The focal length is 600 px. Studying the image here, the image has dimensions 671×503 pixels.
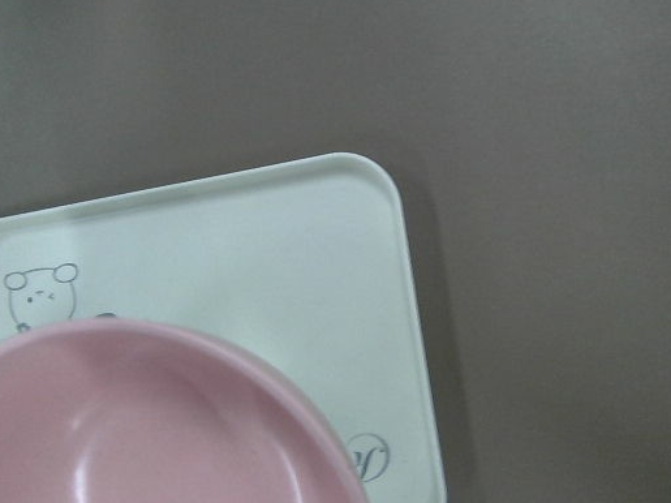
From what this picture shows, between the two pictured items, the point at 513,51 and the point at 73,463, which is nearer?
the point at 73,463

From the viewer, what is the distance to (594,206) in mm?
306

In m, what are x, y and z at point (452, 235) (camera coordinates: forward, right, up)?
(0.325, 0.063, 0.009)

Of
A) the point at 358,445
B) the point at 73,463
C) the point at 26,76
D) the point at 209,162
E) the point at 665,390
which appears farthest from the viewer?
the point at 26,76

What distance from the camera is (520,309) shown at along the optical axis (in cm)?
31.5

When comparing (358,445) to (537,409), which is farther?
(358,445)

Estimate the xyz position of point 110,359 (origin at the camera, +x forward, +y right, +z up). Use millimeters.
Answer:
(212, -80, -38)

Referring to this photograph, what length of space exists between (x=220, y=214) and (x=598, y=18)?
0.229m

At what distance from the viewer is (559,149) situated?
0.310 m

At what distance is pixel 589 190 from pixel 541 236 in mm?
32

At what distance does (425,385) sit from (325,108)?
16.4 centimetres

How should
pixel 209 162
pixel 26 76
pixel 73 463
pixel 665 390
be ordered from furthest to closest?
pixel 26 76 > pixel 209 162 > pixel 665 390 > pixel 73 463

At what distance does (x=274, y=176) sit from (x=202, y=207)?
50mm

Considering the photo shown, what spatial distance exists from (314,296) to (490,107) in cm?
14.0

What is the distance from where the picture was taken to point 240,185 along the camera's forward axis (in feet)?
1.169

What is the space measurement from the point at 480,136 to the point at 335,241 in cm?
9.7

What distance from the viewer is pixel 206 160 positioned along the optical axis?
36.4cm

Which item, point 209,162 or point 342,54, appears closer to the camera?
point 342,54

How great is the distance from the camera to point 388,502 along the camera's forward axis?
330 millimetres

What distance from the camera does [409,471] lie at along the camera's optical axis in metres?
0.327

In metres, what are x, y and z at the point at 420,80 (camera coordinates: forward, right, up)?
(0.330, 0.046, 0.093)

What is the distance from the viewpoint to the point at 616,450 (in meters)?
0.302

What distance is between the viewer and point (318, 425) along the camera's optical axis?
20.5cm
